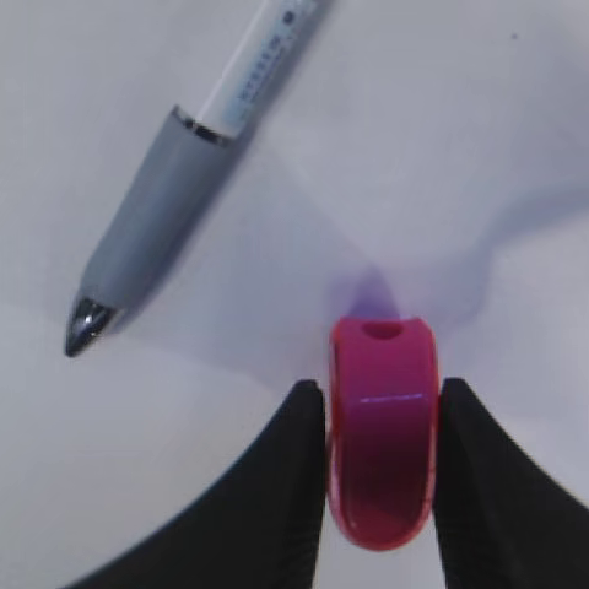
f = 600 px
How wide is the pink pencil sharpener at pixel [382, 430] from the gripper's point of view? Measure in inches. 0.7 inches
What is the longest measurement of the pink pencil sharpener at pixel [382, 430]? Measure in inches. 1.7 inches
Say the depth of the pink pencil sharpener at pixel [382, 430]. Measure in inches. 4.1 inches
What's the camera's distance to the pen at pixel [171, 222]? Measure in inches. 4.5 inches
